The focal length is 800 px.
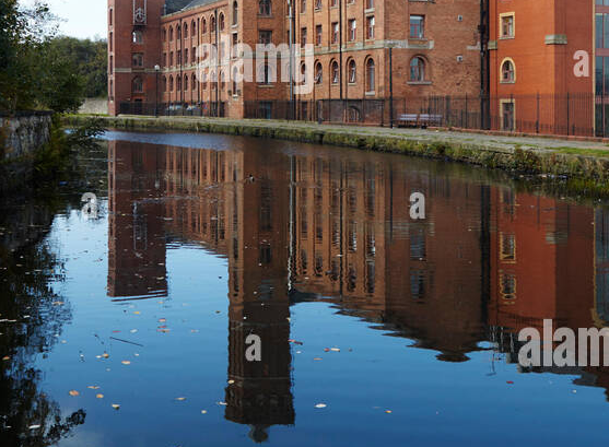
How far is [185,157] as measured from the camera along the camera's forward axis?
29.9 metres

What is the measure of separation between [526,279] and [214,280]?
375 cm

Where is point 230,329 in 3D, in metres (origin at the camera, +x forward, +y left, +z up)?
(7.78, 0.72, -0.99)

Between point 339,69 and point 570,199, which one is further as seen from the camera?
point 339,69

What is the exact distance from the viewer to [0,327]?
7.46m

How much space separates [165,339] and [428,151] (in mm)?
22701

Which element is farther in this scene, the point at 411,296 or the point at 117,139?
the point at 117,139

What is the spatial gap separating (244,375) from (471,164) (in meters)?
20.8

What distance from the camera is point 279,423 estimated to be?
18.0ft

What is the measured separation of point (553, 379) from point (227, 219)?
8937mm

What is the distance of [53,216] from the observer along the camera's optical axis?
1485cm

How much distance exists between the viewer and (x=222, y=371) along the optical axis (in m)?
6.54

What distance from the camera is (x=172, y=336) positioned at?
7.47m

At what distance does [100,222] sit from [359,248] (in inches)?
203

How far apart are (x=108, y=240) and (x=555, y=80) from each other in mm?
35338

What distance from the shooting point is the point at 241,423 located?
546cm

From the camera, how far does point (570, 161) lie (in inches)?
818

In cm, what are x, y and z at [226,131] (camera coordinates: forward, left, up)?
(5249, 521, 615)

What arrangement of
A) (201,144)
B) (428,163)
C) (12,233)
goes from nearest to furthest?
(12,233), (428,163), (201,144)

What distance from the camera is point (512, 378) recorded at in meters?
6.46

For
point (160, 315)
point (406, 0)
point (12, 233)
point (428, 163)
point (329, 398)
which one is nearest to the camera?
point (329, 398)

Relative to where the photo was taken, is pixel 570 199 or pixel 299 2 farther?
pixel 299 2

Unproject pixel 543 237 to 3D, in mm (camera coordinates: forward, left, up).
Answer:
(12616, -3657, -178)
